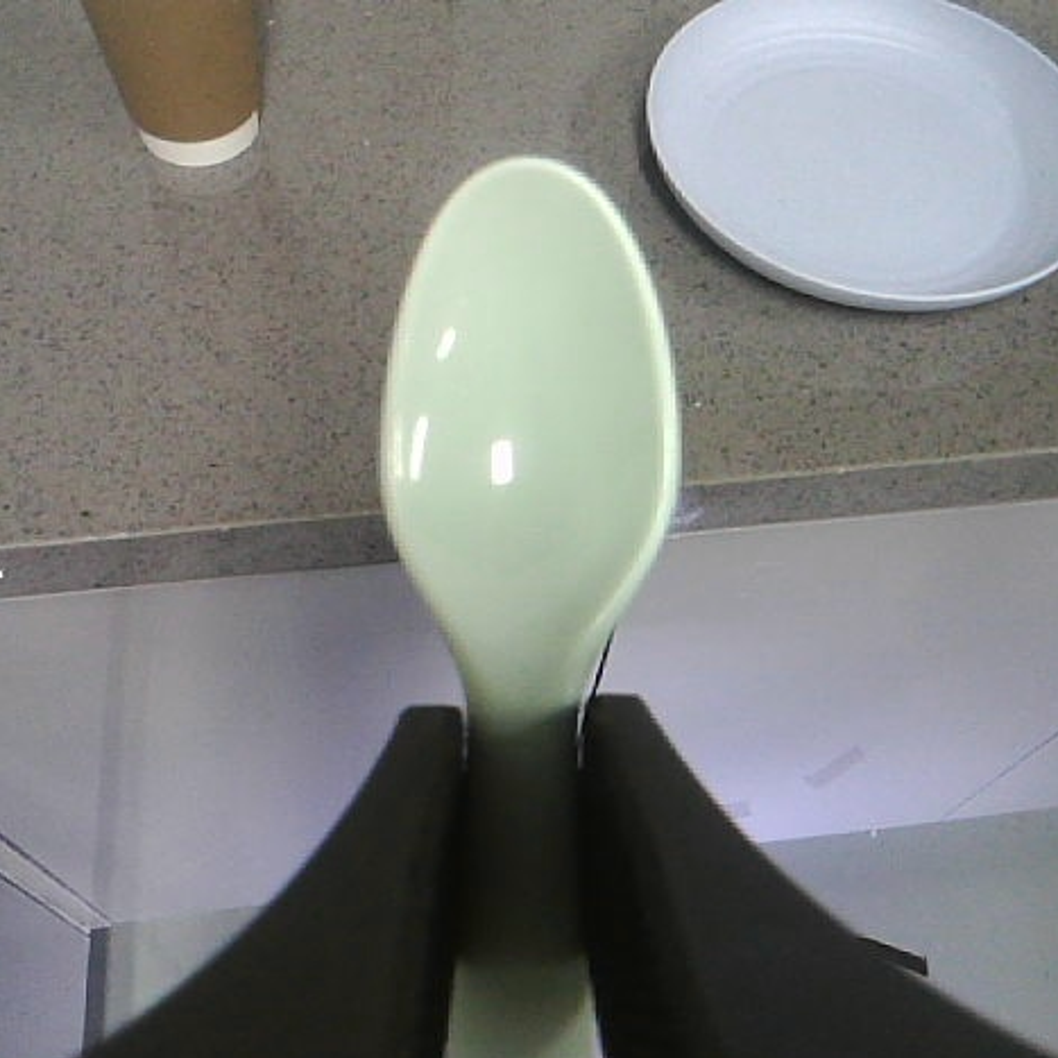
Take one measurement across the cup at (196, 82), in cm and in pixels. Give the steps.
Real span ≈ 6.4 cm
Opposite edges: (116, 82), (259, 82)
Span in pixels = 259 - 116 = 143 px
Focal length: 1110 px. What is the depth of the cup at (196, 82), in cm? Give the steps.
Depth = focal length × real span / span in pixels = 1110 × 6.4 / 143 = 49.7 cm
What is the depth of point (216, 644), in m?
0.546
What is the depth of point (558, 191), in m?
0.122
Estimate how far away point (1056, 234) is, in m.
0.518
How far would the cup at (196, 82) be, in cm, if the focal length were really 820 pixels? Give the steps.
Depth = focal length × real span / span in pixels = 820 × 6.4 / 143 = 36.7 cm
